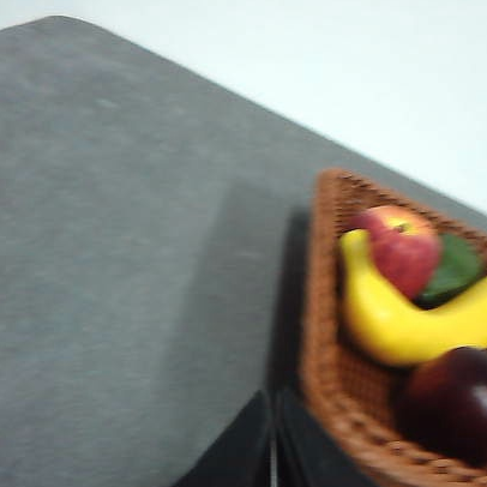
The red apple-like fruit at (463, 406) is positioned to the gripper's right.
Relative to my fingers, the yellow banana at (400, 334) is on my right.
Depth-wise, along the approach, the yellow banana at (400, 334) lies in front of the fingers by 18.7 cm.
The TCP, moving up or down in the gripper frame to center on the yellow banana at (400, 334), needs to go 7.6 cm down.
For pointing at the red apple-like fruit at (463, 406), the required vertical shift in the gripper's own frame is down.
